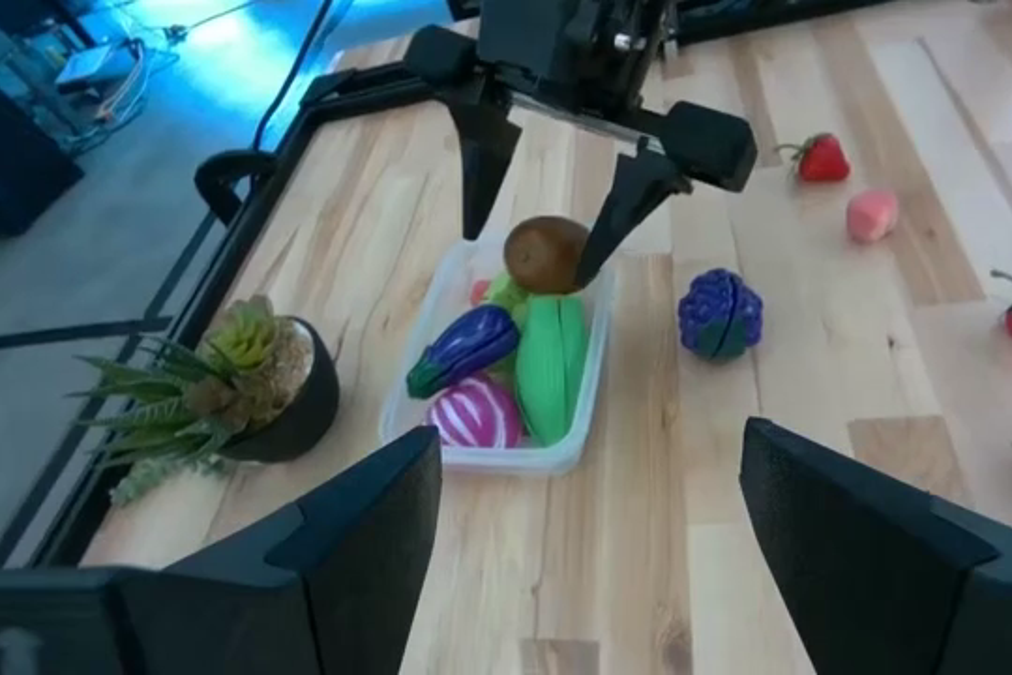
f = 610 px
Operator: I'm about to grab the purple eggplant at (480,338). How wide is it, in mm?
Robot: 29 millimeters
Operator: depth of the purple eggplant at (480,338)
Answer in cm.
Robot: 34.6 centimeters
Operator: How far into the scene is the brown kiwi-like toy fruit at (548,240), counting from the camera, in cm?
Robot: 38.0 centimeters
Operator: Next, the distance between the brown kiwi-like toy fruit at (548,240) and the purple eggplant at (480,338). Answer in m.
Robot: 0.080 meters
